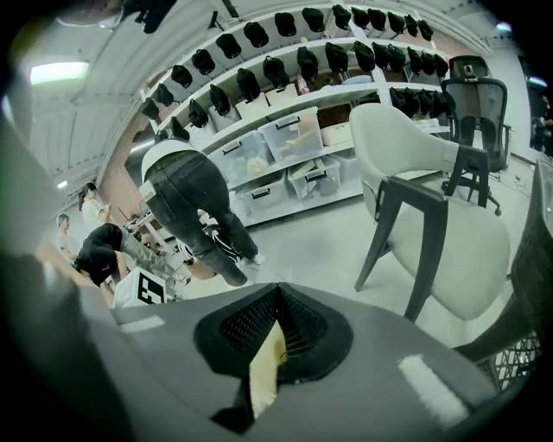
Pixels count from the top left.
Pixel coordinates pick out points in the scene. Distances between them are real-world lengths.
How far are the spot at x=268, y=210 and the spot at x=224, y=120 from each other? Answer in a sentence.
In the real scene, the spot at x=268, y=210 and the spot at x=224, y=120 are separated by 884 mm, point to point.

Checking: how far is the spot at x=263, y=149 from my camera right now? Answer in a sentence.
Measured from the camera, the spot at x=263, y=149 is 923 mm away.

whether the spot at x=224, y=120 is farther from the viewer than the spot at x=268, y=210
Write 1 for yes and 0 for no.
0

Not the pixel distance, the real one: how far is the spot at x=264, y=176 from the spot at x=263, y=149? Answer in a sentence.
Taking depth into account, the spot at x=264, y=176 and the spot at x=263, y=149 are 307 mm apart.

Give me the range from the camera to the spot at x=264, y=176. Answer in a sentence.
The picture puts the spot at x=264, y=176 at a depth of 1204 mm.

